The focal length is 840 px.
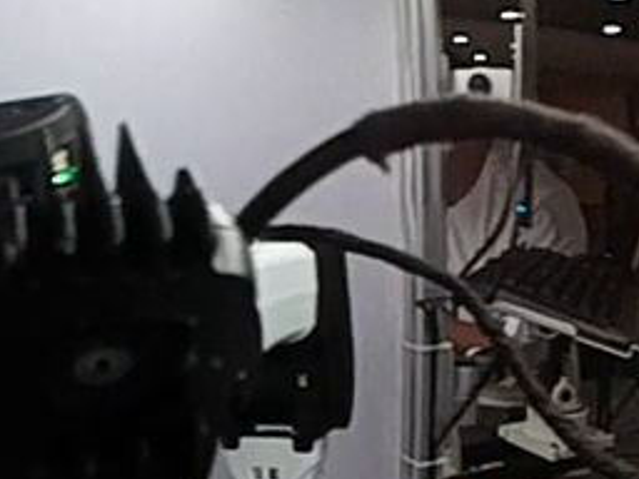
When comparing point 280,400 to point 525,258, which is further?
point 525,258

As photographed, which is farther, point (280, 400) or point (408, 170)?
point (408, 170)

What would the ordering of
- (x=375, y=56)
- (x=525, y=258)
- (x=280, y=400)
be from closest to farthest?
(x=280, y=400)
(x=375, y=56)
(x=525, y=258)

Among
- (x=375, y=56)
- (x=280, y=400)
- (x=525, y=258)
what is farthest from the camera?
(x=525, y=258)

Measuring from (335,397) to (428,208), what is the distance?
31.4cm

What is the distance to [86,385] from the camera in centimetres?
9.5

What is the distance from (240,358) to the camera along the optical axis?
0.335 feet

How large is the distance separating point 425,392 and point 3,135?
0.66 m

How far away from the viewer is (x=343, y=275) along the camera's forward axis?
0.51 metres

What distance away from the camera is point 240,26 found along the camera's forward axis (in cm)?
70.0

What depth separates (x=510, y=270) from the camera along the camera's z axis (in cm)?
79.2

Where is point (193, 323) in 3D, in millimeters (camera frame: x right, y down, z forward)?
(-14, 9, 95)

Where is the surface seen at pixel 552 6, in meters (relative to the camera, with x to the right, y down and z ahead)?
(1.156, -1.170, 3.981)

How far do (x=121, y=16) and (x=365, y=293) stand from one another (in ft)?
1.07

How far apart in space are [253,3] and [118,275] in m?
0.65

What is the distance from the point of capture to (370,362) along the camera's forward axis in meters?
0.78

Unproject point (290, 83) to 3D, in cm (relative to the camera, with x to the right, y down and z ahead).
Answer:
(-2.3, -13.5, 72.2)

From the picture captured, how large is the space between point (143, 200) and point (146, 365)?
20 millimetres

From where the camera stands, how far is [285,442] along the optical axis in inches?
19.69

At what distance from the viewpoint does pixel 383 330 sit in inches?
30.77

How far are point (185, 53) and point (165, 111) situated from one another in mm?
52

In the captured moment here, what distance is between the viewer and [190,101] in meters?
0.68
